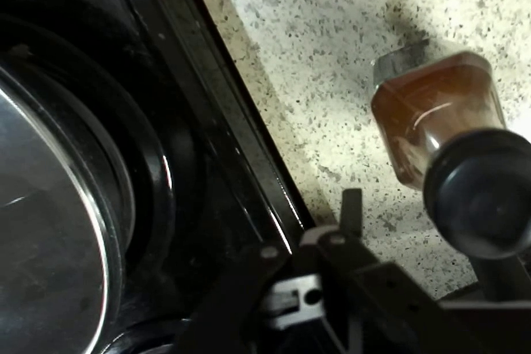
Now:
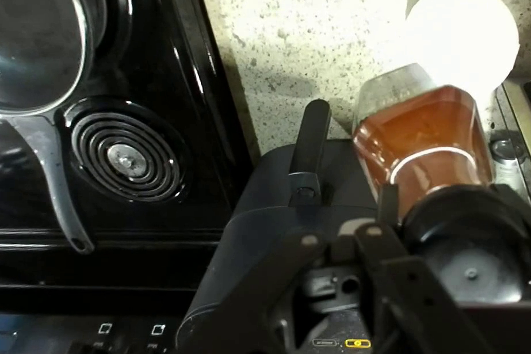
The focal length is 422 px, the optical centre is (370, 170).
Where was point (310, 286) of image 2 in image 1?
on the gripper
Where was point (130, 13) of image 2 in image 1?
[170, 185]
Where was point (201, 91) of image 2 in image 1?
hidden
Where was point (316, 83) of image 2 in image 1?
hidden
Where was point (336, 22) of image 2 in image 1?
hidden
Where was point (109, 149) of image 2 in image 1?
out of view
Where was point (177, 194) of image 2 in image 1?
out of view
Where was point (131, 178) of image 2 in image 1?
out of view
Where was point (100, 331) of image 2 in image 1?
out of view
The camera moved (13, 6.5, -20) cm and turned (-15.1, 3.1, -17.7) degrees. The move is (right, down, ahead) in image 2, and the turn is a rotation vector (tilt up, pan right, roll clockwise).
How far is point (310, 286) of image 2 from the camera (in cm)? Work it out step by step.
Match in image 1: it moves with the camera, so can't triangulate
Depth by eye ≈ 11.3 cm
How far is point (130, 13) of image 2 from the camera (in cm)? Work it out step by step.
Match in image 1: (170, 185)
Lens distortion: small
With the camera's turn undone = (170, 185) rotated by (15.1, -3.1, 17.7) degrees = (155, 2)
Parallax in x = 155 − 130 = 25 px
Pixels from centre = 155 − 370 = -215 px
Depth = (focal length × move right − pixels from centre × move ahead) ÷ parallax = (422 × 13 − (-215) × (-20)) ÷ 25 = (5486 − 4300) ÷ 25 = 1186 ÷ 25 = 47.4 cm
